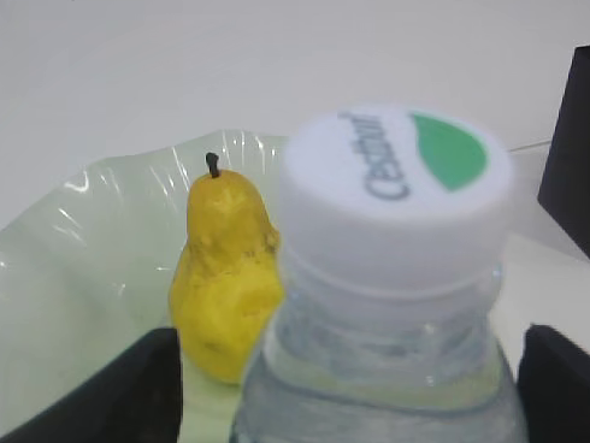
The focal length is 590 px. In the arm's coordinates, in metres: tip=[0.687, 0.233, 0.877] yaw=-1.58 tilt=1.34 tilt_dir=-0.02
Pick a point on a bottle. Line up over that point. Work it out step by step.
Bottle: pixel (378, 413)
Where the gripper would land: (350, 387)
Offset right in the picture ≈ 0.001 m
Offset up in the picture ≈ -0.026 m
Picture right, in the arm's axes = (cos(yaw), sin(yaw)) = (cos(-1.58), sin(-1.58)) = (-0.009, -1.000)
Picture up, in the arm's axes = (-sin(yaw), cos(yaw)) = (1.000, -0.009)
Move = offset right × picture right + offset up × picture up = 0.001 × (-0.009, -1.000) + (-0.026) × (1.000, -0.009) = (-0.026, -0.001) m
Goal = tip + move = (0.687, 0.233) + (-0.026, -0.001) = (0.661, 0.232) m
Length of the move = √((-0.026)² + (-0.001)²) = 0.026 m
Lined up before moving (within 0.02 m)? 0.026 ≥ 0.02, so no
